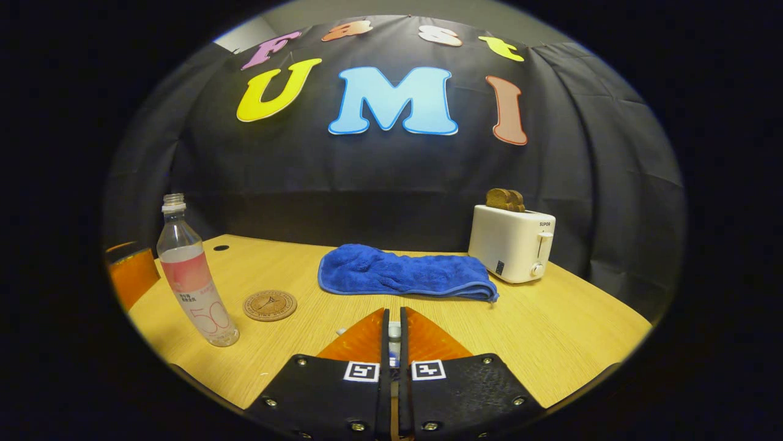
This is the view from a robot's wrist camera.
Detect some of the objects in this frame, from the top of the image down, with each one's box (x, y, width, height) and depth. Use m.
1. blue letter M: [328, 67, 130, 68]; 0.469 m
2. brown letter I: [486, 75, 41, 70]; 0.508 m
3. white toaster: [468, 205, 87, 79]; 0.327 m
4. blue towel: [318, 244, 181, 59]; 0.370 m
5. round wooden coaster: [243, 290, 54, 32]; 0.228 m

